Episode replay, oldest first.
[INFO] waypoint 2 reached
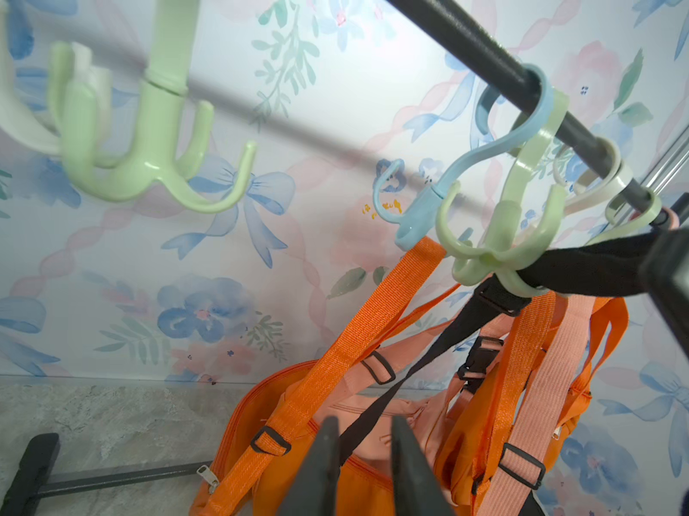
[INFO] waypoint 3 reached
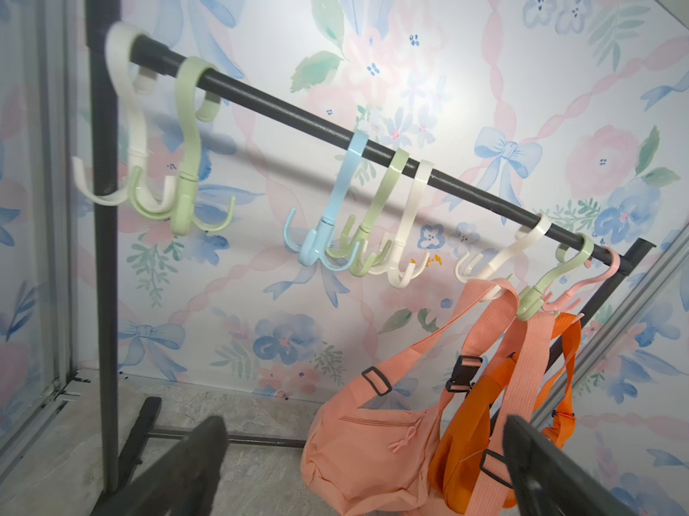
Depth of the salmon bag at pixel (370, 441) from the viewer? 51.1 cm.
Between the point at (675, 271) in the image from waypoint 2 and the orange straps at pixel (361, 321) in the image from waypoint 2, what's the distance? 18.4 cm.
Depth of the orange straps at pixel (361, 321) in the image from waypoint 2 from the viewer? 22.9 cm.
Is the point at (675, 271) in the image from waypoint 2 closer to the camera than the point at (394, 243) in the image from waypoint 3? Yes.
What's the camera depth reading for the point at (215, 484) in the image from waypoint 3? 9.0 cm.
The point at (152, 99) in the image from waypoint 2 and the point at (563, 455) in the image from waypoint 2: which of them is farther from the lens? The point at (563, 455) in the image from waypoint 2.
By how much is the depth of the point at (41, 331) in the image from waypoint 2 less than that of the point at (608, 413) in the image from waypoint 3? 24.5 cm.
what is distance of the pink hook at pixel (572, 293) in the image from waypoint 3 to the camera 39.6 cm.
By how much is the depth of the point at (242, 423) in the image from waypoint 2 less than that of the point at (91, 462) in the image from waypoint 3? 12.0 cm.
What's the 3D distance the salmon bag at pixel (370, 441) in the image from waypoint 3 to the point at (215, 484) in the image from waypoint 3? 49.4 cm.
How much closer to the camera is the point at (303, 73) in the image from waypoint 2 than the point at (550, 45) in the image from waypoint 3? 8.7 cm.
